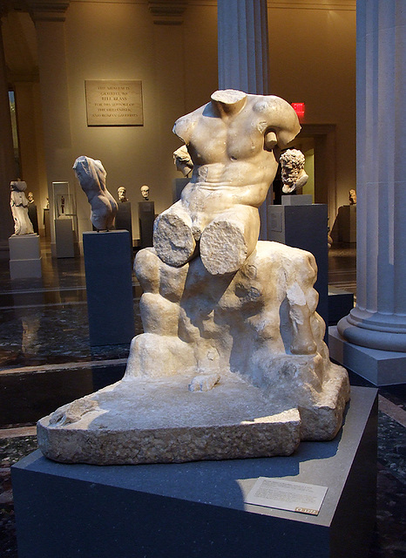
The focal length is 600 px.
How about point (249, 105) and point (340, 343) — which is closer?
point (249, 105)

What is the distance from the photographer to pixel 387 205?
15.7 ft

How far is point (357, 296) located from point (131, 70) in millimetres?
12560

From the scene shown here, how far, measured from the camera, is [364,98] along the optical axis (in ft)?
16.0

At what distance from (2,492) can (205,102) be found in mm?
14501

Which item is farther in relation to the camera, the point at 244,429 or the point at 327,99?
the point at 327,99

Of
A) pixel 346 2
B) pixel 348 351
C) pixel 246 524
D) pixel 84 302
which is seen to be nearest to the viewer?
pixel 246 524

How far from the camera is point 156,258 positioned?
2844 millimetres

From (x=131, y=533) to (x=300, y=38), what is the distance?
54.0ft

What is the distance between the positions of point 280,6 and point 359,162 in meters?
13.0

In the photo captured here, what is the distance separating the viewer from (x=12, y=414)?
171 inches

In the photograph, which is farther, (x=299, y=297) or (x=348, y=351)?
(x=348, y=351)

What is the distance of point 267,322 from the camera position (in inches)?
106

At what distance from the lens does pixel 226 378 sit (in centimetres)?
276

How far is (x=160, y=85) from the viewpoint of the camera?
1614 centimetres

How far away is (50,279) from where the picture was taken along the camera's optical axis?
37.4ft

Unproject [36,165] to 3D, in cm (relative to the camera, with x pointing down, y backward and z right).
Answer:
(-462, -2447, -678)

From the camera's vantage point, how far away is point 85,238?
6242 millimetres

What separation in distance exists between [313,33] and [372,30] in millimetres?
12945

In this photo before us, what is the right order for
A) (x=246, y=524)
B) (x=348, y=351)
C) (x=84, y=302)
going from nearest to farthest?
(x=246, y=524), (x=348, y=351), (x=84, y=302)

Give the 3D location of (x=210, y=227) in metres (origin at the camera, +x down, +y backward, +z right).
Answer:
(-0.22, -2.65, 0.03)

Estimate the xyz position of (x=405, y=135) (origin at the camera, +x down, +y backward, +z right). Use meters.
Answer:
(-1.11, -4.65, 1.56)

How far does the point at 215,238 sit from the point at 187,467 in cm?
97
